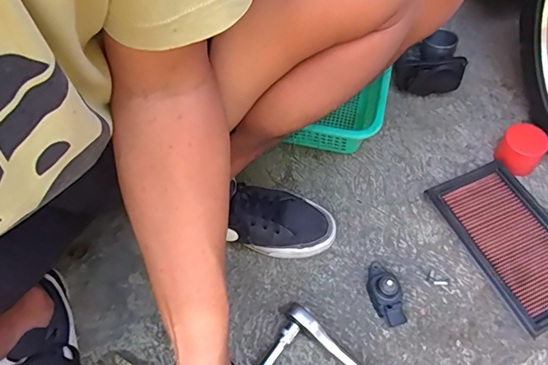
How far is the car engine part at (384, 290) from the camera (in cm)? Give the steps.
Edge pixels: (374, 261), (397, 326)
Physical size: about 9.0 cm
Size in the image = sqrt((397 - 374)^2 + (326 - 261)^2) = 69 px
Focal length: about 440 px
Depth = focal length * physical size / size in the image = 440 * 9.0 / 69 = 57.4 cm
